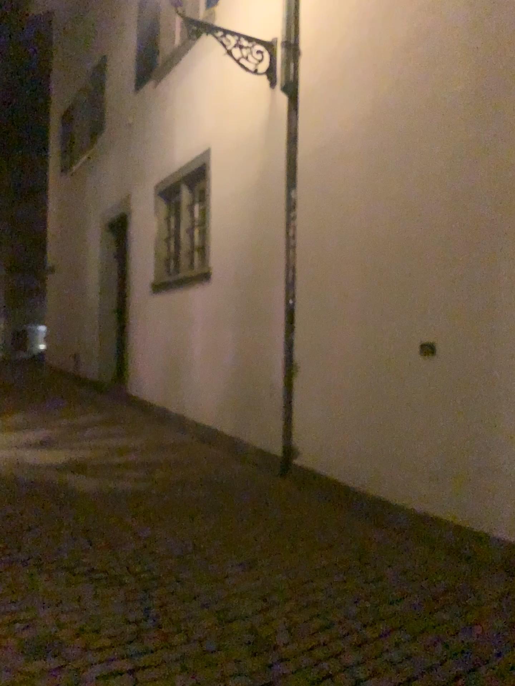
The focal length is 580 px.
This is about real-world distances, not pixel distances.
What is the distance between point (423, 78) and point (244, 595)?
328cm

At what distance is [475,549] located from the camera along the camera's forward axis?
3.24 m

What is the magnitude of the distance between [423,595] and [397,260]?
6.67ft

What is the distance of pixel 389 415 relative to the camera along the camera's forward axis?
3.84m

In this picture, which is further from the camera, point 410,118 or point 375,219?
point 375,219

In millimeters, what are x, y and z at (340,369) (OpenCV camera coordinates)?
(625, 255, 4293)

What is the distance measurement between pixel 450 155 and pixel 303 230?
1526 mm

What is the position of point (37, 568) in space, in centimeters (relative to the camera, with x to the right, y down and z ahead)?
(-118, 126, 312)

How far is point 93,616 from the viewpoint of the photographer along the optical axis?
269 centimetres

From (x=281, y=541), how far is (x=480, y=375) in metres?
1.60

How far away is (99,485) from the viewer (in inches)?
181

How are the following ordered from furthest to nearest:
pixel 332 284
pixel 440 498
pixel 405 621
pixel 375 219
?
1. pixel 332 284
2. pixel 375 219
3. pixel 440 498
4. pixel 405 621

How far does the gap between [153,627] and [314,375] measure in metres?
2.39

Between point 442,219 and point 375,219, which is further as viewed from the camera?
point 375,219

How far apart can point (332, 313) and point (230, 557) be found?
192 cm

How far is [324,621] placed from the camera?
9.06 ft

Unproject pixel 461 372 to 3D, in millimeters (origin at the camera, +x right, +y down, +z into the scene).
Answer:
(1200, 217, 3387)

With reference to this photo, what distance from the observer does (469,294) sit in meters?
3.36

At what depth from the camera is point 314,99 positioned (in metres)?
4.67

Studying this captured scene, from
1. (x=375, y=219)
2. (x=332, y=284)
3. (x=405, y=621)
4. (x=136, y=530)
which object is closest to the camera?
(x=405, y=621)

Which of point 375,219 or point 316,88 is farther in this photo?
point 316,88

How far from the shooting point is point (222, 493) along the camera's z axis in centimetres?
453

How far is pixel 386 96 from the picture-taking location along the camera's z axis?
3.98m
